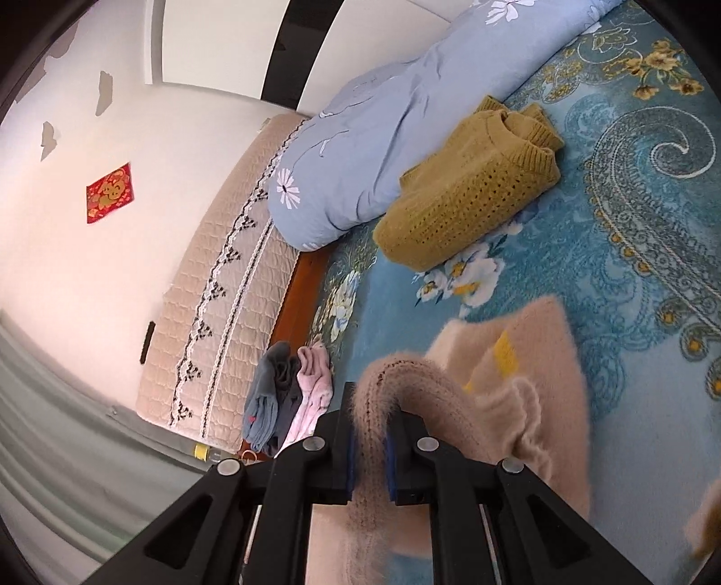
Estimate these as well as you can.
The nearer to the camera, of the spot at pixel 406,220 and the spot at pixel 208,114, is the spot at pixel 406,220.
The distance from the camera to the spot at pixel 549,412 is 12.8cm.
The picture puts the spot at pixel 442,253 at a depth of 31.4cm.
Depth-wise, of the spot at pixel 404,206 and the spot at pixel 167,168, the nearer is the spot at pixel 404,206.
